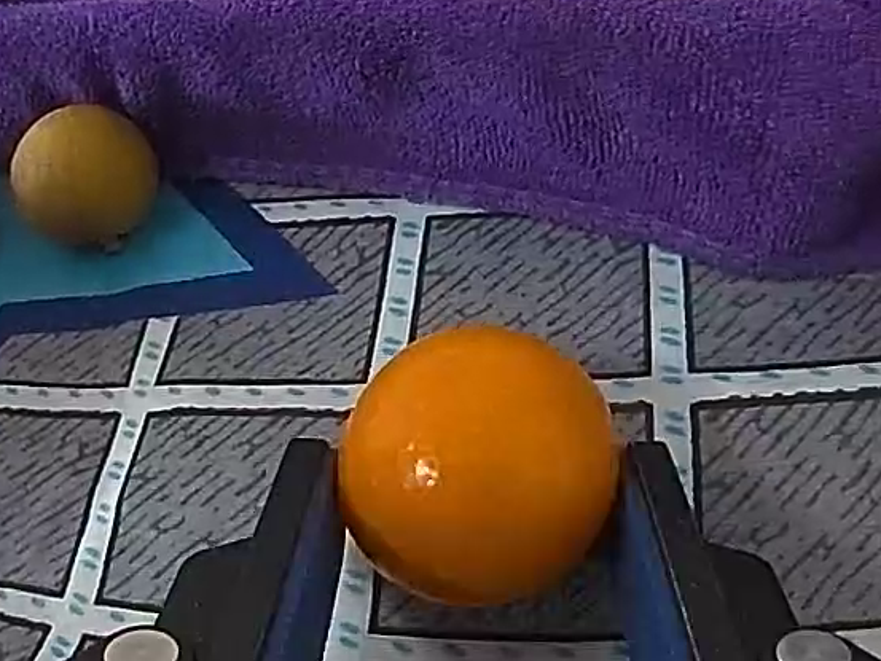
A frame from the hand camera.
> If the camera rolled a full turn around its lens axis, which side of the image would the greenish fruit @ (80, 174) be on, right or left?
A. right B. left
B.
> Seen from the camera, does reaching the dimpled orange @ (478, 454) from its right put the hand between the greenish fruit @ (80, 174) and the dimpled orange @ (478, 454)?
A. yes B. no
B.
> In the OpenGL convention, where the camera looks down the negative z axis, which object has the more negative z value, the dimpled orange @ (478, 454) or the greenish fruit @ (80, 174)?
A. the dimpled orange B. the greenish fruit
B.
